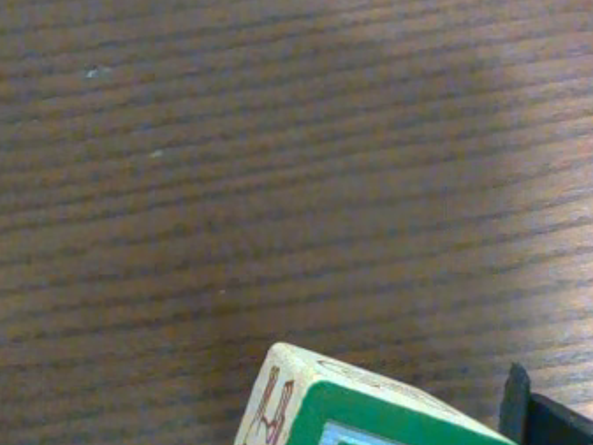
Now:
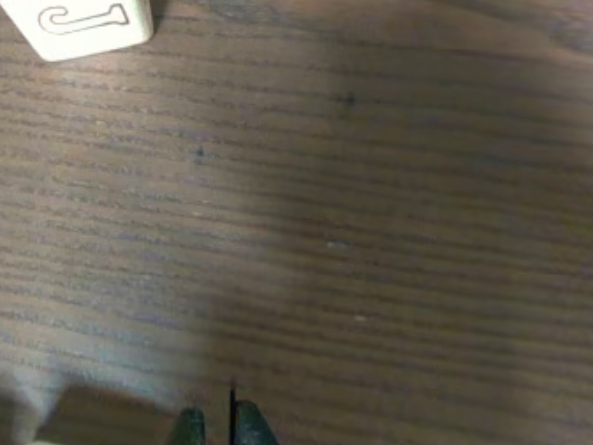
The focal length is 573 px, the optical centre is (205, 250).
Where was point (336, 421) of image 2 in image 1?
[168, 286]
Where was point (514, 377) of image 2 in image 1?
[356, 162]
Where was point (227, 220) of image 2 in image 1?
out of view
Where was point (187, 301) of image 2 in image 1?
out of view
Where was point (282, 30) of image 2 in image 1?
out of view
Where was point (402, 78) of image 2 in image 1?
out of view
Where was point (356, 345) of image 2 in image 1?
[162, 188]
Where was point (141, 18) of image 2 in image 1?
out of view
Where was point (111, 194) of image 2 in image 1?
out of view
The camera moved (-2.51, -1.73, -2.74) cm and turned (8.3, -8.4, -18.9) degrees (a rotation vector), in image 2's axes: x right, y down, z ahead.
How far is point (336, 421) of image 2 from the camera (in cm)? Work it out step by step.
In image 1: (168, 286)
Lens distortion: small
With the camera's turn undone = (168, 286) rotated by (-8.3, 8.4, 18.9) degrees = (227, 369)
Shift in x = 227 - 336 = -109 px
Pixels from centre = 227 - 205 = 22 px
Depth = (focal length × move right - pixels from centre × move ahead) / shift = (573 × (-2.51) - 22 × (-2.74)) / (-109) = (-1438.23 - (-60.28)) / (-109) = -1377.95 / (-109) = 12.6 cm
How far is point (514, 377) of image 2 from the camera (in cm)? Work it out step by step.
In image 1: (356, 162)
Lens distortion: small
With the camera's turn undone = (356, 162) rotated by (-8.3, 8.4, 18.9) degrees = (456, 312)
Shift in y = 312 - 377 = -65 px
Pixels from centre = 312 - 250 = 62 px
Depth = (focal length × move down - pixels from centre × move ahead) / shift = (573 × (-1.73) - 62 × (-2.74)) / (-65) = (-991.29 - (-169.88)) / (-65) = -821.41 / (-65) = 12.6 cm
